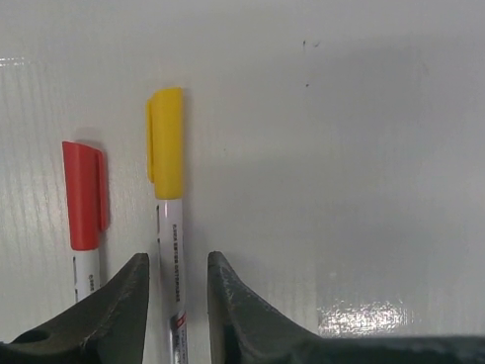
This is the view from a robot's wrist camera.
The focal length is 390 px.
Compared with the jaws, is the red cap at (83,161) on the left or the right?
left
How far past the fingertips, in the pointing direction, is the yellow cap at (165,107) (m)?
0.040
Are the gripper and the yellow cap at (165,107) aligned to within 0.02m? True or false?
False
